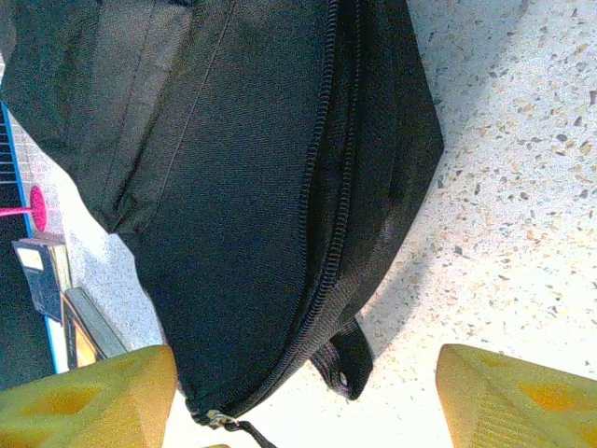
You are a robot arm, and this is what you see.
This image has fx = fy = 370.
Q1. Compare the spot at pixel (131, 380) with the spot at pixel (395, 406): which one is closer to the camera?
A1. The spot at pixel (131, 380).

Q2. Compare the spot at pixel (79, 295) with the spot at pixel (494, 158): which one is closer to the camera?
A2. The spot at pixel (494, 158).

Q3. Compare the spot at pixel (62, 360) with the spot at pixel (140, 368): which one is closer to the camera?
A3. The spot at pixel (140, 368).

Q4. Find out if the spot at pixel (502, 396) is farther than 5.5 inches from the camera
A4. Nope.

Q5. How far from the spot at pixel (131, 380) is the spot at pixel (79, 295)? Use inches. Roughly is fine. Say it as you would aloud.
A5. Nineteen inches.

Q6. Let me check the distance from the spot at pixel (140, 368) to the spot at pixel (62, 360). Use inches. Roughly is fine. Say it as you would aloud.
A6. Twenty-seven inches.

